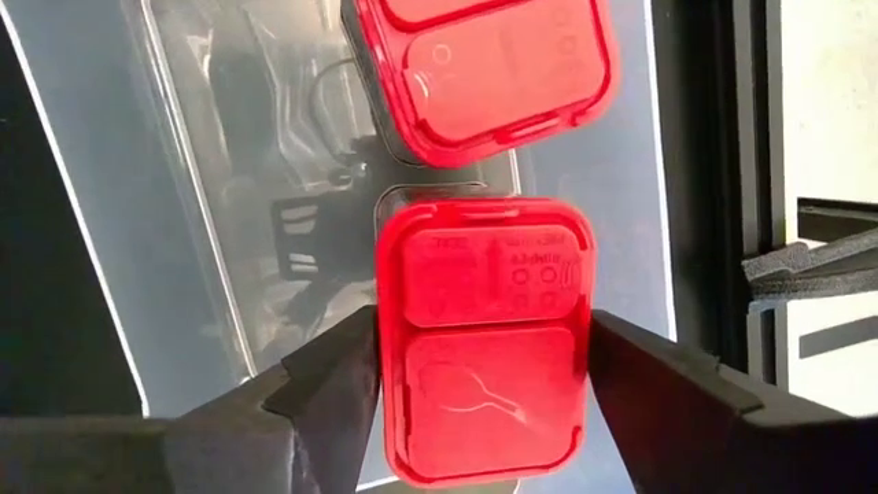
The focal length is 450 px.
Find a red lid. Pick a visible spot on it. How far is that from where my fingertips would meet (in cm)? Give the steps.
Where the fingertips would meet: pixel (490, 327), depth: about 10.9 cm
Red lid: pixel (486, 260), depth: about 8.7 cm
Forward = object depth - fingertip depth = 8.7 - 10.9 = -2.2 cm
Right of the fingertips: about -0.3 cm
Down from the fingertips: about -1.7 cm
Straight-line distance = sqrt(forward^2 + right^2 + down^2) = sqrt((-2.2)^2 + (-0.3)^2 + (-1.7)^2) = 2.8 cm
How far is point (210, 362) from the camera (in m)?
0.170
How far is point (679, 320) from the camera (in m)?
0.202
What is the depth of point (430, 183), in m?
0.174
